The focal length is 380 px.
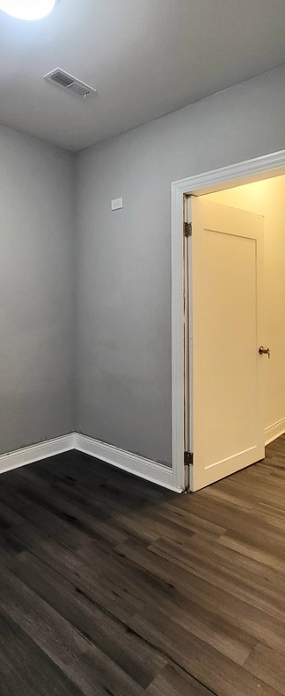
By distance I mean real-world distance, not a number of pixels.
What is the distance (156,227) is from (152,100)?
2.69 ft

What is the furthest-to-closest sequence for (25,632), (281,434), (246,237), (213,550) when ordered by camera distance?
(281,434) > (246,237) > (213,550) > (25,632)

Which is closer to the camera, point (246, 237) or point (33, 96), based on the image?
point (33, 96)

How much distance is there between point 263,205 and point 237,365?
64.3 inches

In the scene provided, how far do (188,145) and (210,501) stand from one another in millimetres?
2387

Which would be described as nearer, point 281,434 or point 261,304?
point 261,304

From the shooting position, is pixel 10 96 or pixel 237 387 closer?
pixel 10 96

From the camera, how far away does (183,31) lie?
5.70 feet

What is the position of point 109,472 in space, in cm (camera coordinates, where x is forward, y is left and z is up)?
(310, 26, -97)

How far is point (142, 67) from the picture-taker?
79.8 inches

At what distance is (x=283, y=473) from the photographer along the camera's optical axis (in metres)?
3.07

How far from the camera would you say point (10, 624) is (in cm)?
165

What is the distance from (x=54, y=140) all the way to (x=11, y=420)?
2.34 metres

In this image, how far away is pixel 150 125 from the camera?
268 centimetres

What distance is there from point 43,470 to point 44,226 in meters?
2.01

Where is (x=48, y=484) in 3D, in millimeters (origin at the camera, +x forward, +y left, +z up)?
(2880, 685, -991)

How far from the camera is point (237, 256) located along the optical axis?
2.87 metres

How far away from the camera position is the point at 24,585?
186cm

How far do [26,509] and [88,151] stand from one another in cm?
285

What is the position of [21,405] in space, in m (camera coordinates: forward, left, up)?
(3.16, 0.99, -0.46)

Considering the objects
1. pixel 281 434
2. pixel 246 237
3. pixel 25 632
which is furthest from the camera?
pixel 281 434

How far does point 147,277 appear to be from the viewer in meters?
2.83

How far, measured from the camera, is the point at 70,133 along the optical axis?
292 centimetres
